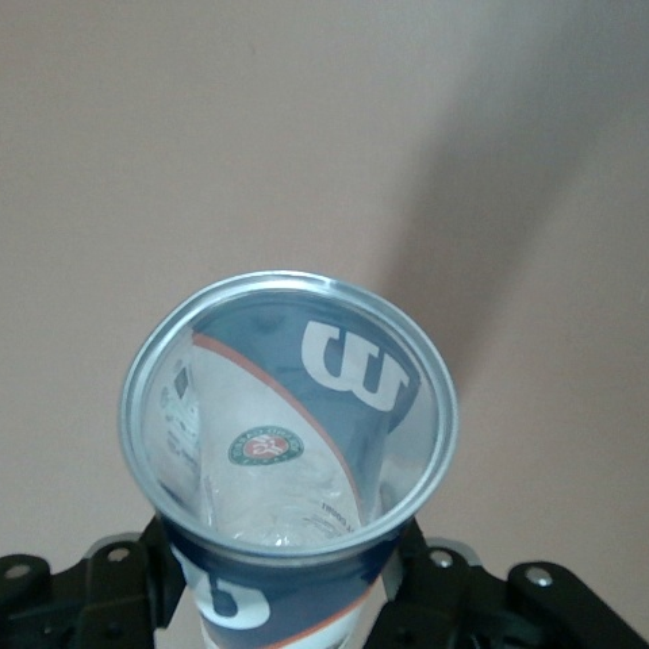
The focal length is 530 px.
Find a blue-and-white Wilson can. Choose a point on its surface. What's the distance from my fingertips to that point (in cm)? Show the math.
Where the fingertips would meet: pixel (289, 528), depth ≈ 16.4 cm
Blue-and-white Wilson can: pixel (288, 418), depth ≈ 15.5 cm
Ahead = object depth − fingertip depth = 15.5 − 16.4 = -0.9 cm
Right of the fingertips ≈ 0.0 cm
Down from the fingertips ≈ -3.6 cm
Straight-line distance = √(ahead² + right² + down²) = √((-0.9)² + 0.0² + (-3.6)²) = 3.7 cm
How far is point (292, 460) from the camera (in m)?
0.161
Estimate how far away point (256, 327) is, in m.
0.137
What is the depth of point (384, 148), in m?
0.335
